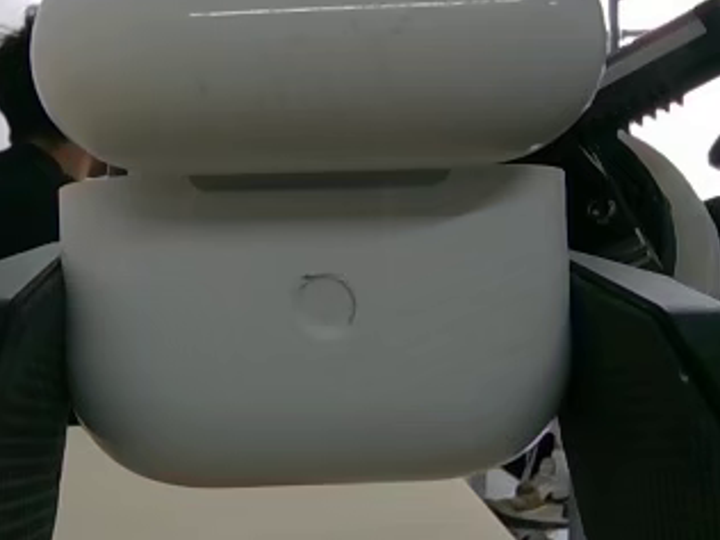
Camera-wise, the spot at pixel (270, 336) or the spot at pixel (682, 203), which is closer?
the spot at pixel (270, 336)

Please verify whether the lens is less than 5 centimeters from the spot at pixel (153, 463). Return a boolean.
false

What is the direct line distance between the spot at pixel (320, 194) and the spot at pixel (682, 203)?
15 centimeters

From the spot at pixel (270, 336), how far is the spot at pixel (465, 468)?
2 centimeters

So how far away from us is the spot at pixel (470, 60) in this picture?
8 centimeters

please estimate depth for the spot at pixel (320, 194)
9 centimeters

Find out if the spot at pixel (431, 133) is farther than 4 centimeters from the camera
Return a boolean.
true

